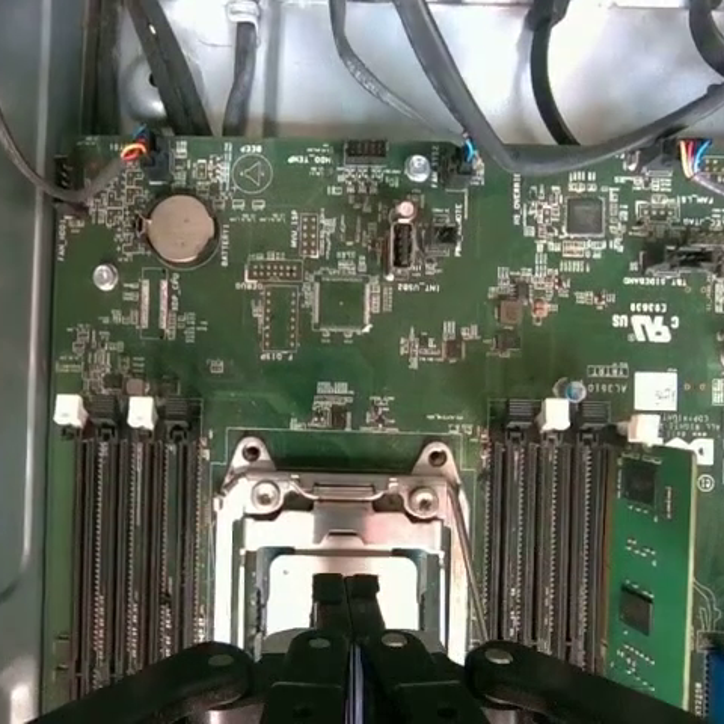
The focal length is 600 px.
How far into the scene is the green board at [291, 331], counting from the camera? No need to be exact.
0.18 meters.
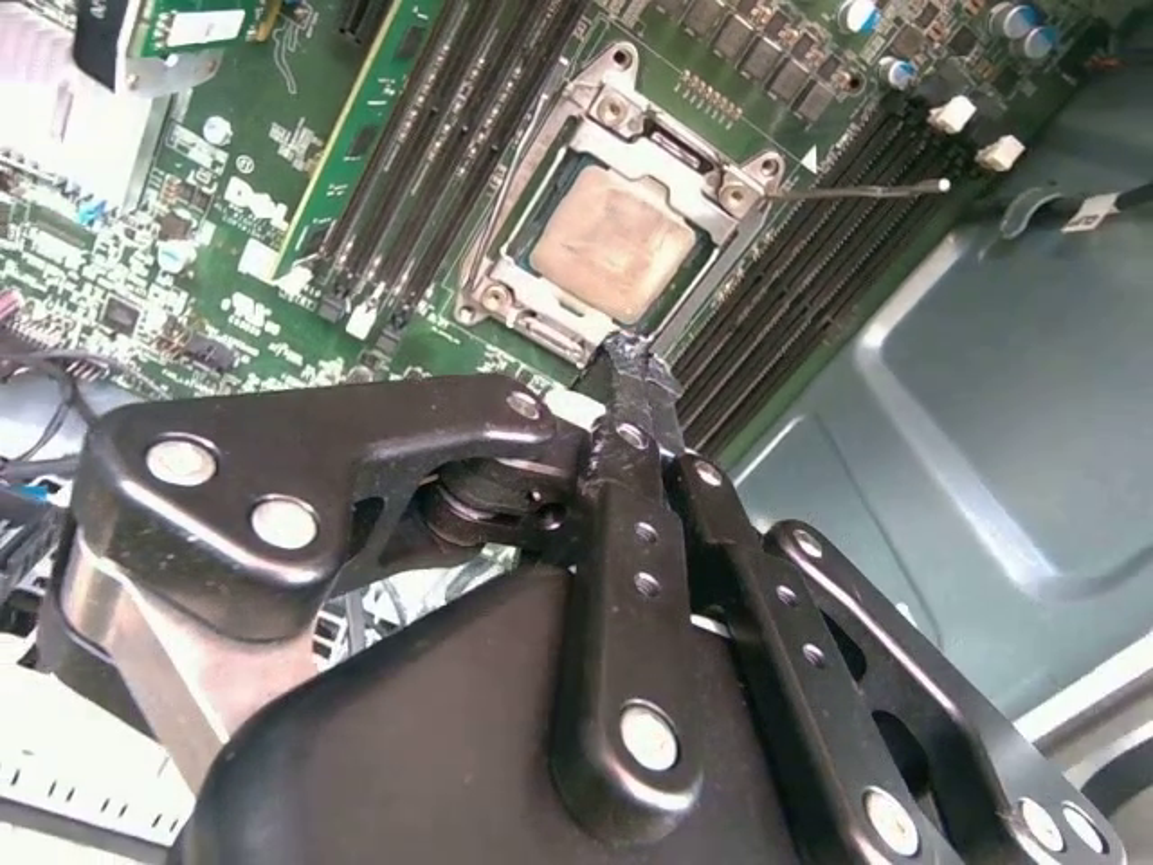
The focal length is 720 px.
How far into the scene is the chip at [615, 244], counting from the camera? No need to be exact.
0.23 meters.
